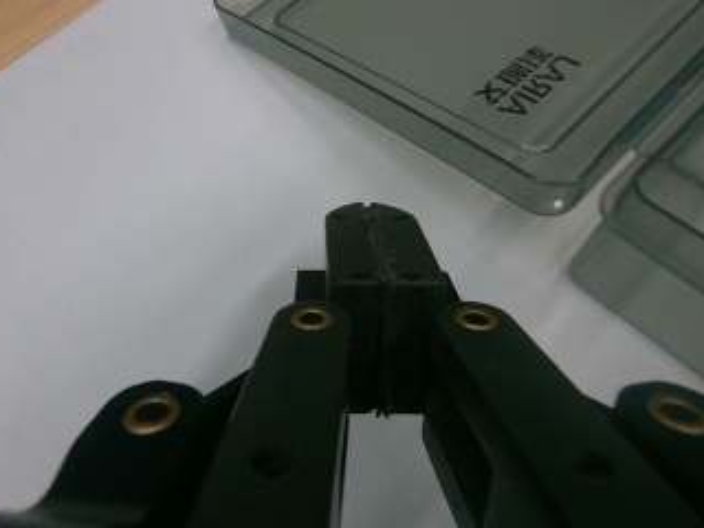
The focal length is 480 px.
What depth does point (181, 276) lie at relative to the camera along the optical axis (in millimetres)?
131

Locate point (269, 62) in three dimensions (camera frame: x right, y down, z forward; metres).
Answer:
(-0.028, -0.069, 0.162)

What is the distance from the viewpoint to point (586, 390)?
113 mm

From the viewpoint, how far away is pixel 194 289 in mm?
129

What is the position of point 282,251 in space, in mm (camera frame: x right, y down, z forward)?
(-19, -3, 132)

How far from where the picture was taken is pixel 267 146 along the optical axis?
14.7cm

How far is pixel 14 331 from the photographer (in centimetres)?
12.7

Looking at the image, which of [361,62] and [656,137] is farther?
[361,62]

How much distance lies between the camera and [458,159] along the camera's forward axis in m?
0.130

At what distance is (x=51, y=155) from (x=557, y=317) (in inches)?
6.33

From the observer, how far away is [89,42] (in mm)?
172

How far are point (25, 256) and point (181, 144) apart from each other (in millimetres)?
57

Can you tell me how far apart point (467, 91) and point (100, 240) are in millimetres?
114

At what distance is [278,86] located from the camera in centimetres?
15.7

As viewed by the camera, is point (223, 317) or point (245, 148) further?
point (245, 148)

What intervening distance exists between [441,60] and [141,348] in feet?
0.385

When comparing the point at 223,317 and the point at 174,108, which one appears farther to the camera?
the point at 174,108

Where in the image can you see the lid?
[485, 78]
